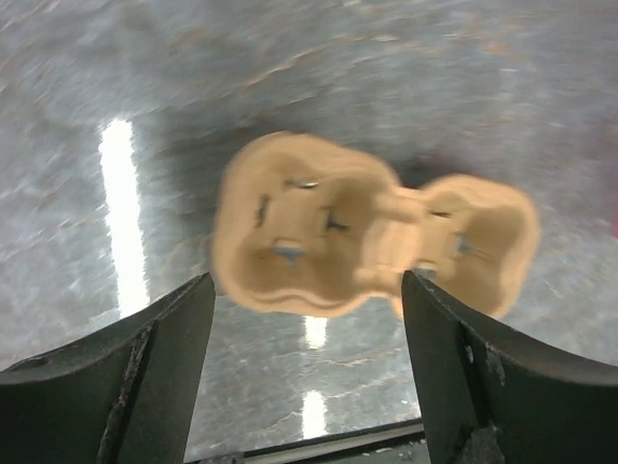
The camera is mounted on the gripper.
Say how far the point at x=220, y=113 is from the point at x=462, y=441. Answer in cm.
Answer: Around 21.6 cm
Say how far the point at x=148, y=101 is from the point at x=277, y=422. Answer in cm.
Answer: Around 24.3 cm
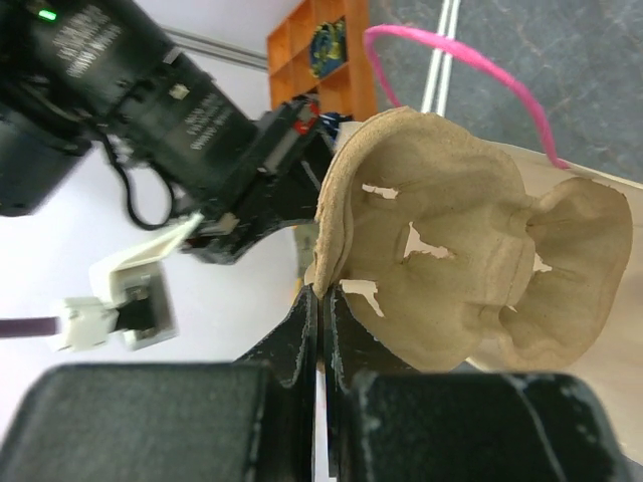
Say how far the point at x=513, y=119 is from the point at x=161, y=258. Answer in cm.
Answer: Around 44.1 cm
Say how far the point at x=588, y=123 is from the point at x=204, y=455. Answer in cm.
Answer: Around 49.2 cm
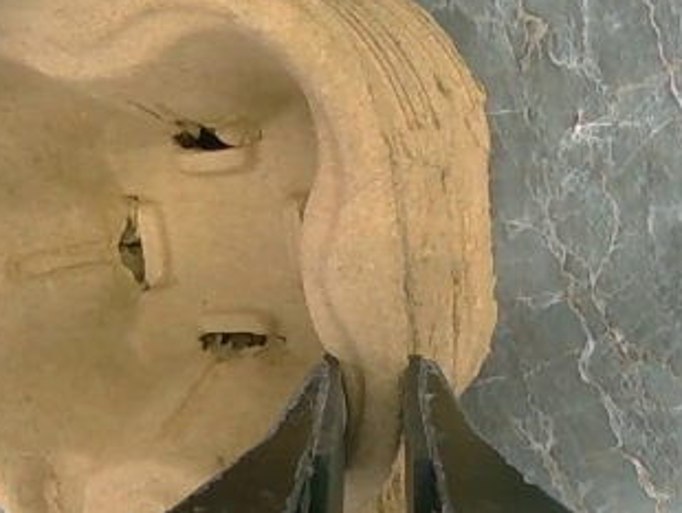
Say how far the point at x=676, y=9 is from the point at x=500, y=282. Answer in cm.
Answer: Around 8.2 cm
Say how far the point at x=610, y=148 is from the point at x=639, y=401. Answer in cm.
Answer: Around 6.8 cm
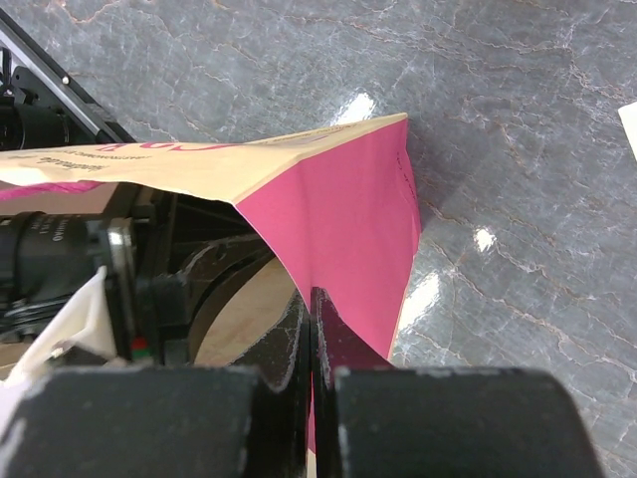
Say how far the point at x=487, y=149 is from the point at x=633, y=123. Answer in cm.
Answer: Around 10.4 cm
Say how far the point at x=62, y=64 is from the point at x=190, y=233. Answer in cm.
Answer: Around 43.9 cm
